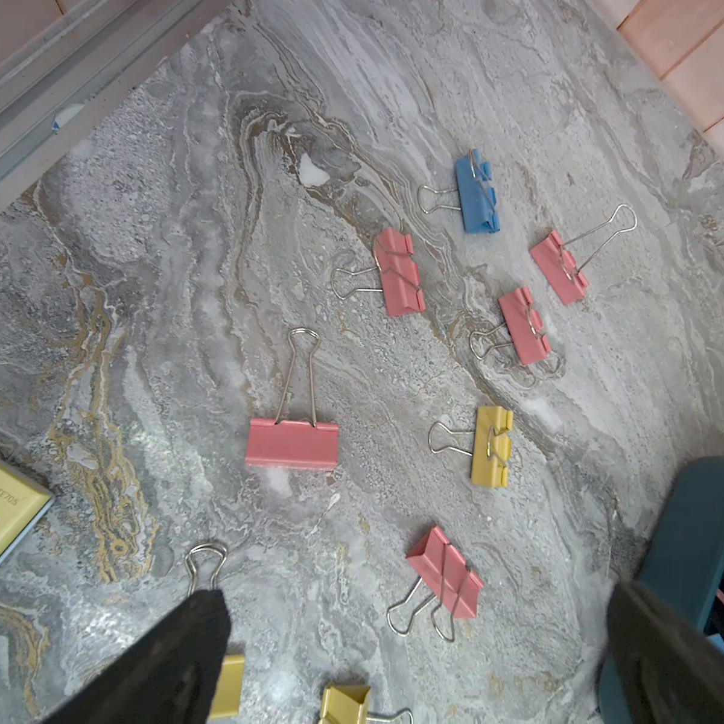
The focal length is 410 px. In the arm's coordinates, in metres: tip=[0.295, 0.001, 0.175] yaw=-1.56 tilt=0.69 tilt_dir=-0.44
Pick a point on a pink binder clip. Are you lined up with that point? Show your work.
Pink binder clip: pixel (285, 443)
Spot straight below the gripper: (325, 497)
Error right in the image: about -0.026 m
Error up in the image: about 0.031 m
Image right, in the arm's axes = (cos(yaw), sin(yaw)) = (cos(-1.56), sin(-1.56)) = (0.011, -1.000)
Image up, in the arm's axes = (-sin(yaw), cos(yaw)) = (1.000, 0.011)
Move = error right * image right + error up * image up = -0.026 * (0.011, -1.000) + 0.031 * (1.000, 0.011) = (0.031, 0.026) m
Target = tip + move = (0.295, 0.001) + (0.031, 0.026) = (0.326, 0.027) m
Length of the move = sqrt(0.031^2 + 0.026^2) = 0.040 m
Lined up (within 0.02 m)? 0.040 >= 0.02, so no
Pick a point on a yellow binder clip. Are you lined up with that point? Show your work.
Yellow binder clip: pixel (490, 456)
Spot straight below the gripper: (325, 497)
Error right in the image: about 0.103 m
Error up in the image: about 0.022 m
Image right, in the arm's axes = (cos(yaw), sin(yaw)) = (cos(-1.56), sin(-1.56)) = (0.011, -1.000)
Image up, in the arm's axes = (-sin(yaw), cos(yaw)) = (1.000, 0.011)
Move = error right * image right + error up * image up = 0.103 * (0.011, -1.000) + 0.022 * (1.000, 0.011) = (0.023, -0.103) m
Target = tip + move = (0.295, 0.001) + (0.023, -0.103) = (0.318, -0.102) m
Length of the move = sqrt(0.023^2 + (-0.103)^2) = 0.106 m
Lined up (within 0.02 m)? 0.106 >= 0.02, so no
